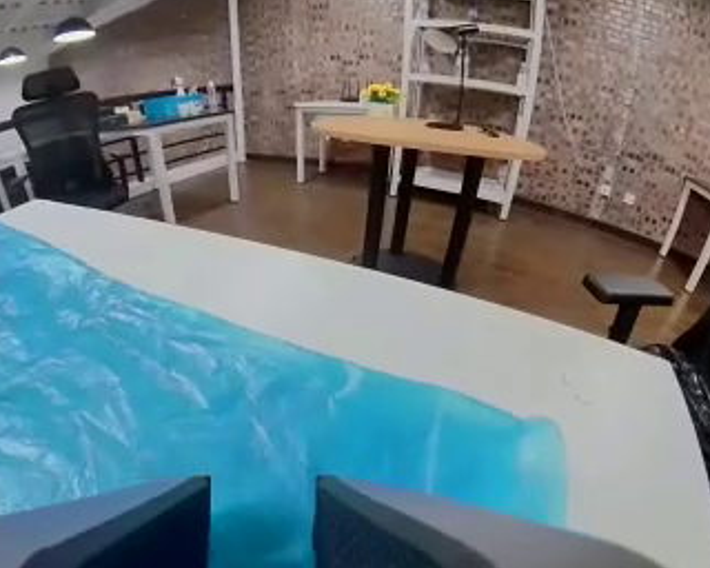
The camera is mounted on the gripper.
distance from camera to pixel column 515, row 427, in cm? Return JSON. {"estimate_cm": 14.4}
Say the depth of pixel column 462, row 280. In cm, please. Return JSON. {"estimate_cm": 187.6}
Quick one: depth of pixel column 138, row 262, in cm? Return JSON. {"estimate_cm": 24.6}
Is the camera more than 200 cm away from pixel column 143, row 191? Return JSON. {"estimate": true}
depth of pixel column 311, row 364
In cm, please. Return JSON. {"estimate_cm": 16.4}
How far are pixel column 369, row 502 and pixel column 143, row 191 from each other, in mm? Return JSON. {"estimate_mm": 3522}
